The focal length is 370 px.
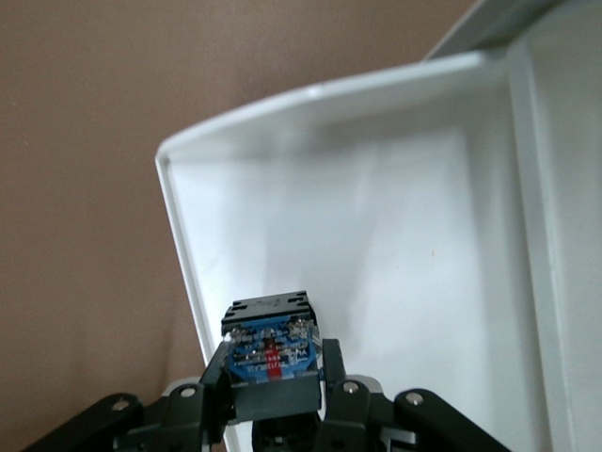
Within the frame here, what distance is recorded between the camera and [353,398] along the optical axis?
11.1 cm

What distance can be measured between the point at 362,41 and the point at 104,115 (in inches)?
7.84

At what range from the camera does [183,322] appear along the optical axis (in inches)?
11.35

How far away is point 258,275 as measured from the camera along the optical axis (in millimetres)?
225

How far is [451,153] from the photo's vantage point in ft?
0.686

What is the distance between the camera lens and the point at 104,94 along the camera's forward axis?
10.55 inches

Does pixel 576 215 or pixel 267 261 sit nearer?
pixel 576 215

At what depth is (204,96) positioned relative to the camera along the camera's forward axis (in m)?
0.269

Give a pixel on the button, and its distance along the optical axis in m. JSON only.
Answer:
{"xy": [271, 330], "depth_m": 0.132}

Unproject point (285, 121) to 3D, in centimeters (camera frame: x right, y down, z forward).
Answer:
(-1.0, -6.1, 21.1)

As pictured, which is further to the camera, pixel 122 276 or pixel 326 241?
pixel 122 276

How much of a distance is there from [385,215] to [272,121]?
0.282ft

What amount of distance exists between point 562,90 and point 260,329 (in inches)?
6.74

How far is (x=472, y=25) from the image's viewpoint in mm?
164

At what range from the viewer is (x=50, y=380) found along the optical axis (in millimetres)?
292

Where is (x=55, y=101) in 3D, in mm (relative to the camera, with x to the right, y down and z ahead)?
(-184, -94, 268)

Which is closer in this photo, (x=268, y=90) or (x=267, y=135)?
(x=267, y=135)

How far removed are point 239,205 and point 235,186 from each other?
1.2 cm
